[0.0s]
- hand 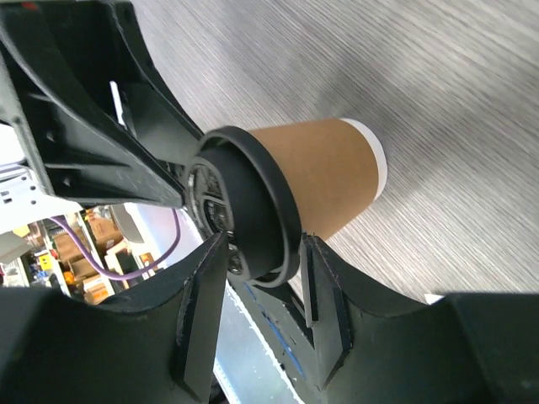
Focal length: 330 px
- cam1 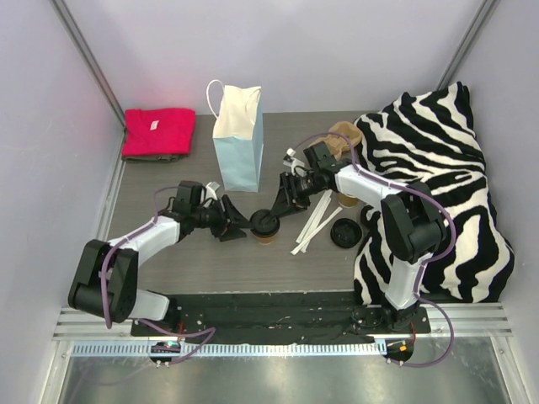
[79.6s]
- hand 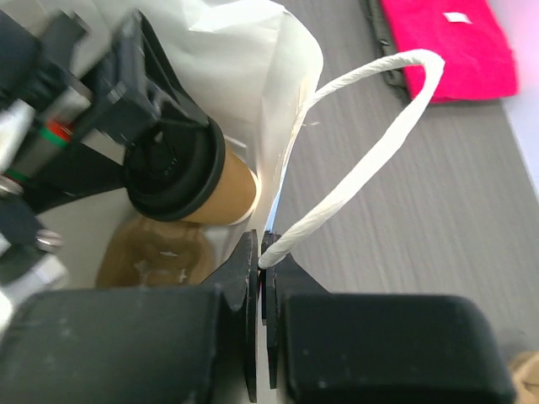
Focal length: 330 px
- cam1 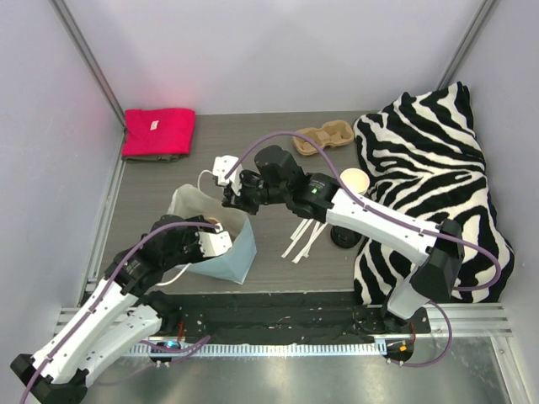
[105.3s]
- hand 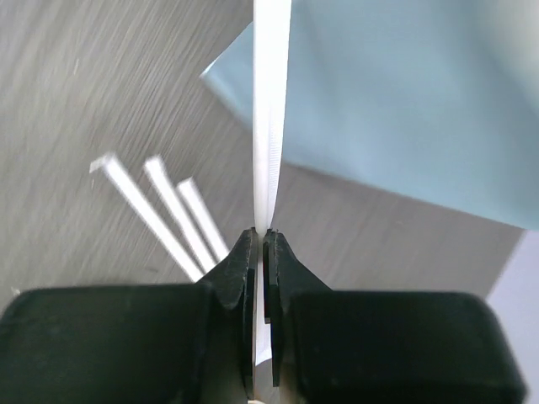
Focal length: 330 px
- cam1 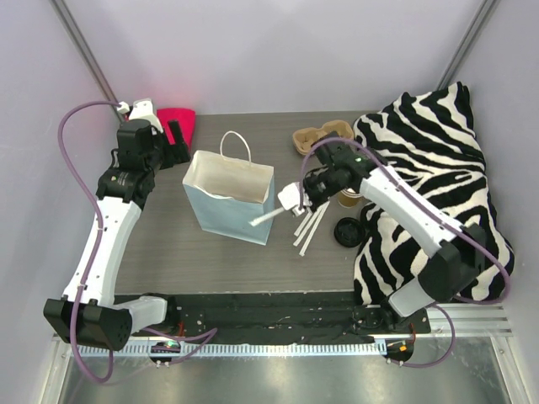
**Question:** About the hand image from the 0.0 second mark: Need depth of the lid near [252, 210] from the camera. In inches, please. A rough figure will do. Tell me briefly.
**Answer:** 6 in from the camera.

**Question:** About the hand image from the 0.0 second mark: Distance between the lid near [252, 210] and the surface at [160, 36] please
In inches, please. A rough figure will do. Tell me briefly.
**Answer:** 14 in or so.

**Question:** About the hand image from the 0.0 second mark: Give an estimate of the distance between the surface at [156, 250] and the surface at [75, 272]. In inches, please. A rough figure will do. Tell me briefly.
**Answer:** About 117 in, straight-line.

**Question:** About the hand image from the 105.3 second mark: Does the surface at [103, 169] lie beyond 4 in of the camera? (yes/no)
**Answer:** yes

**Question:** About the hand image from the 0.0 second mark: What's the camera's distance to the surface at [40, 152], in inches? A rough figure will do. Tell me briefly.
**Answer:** It's about 7 in away.

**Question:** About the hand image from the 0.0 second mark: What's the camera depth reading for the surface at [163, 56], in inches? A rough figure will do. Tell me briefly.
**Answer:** It's roughly 16 in from the lens.

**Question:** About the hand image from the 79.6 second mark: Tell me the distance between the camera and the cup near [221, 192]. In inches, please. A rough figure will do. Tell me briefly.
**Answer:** Its depth is about 10 in.

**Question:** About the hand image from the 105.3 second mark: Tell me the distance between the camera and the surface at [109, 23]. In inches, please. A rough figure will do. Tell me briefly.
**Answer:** Around 10 in.

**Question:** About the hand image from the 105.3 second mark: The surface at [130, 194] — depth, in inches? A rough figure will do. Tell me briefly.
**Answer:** It's about 11 in away.

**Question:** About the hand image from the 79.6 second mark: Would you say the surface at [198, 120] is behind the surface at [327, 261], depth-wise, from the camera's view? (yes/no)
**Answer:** no

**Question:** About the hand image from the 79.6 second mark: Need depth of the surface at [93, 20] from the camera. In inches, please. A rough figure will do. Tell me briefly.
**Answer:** 7 in or so.

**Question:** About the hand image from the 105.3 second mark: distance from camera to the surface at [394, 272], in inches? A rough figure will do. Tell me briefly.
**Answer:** Close to 17 in.

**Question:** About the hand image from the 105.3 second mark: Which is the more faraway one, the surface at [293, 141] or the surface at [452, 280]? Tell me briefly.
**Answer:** It would be the surface at [452, 280].

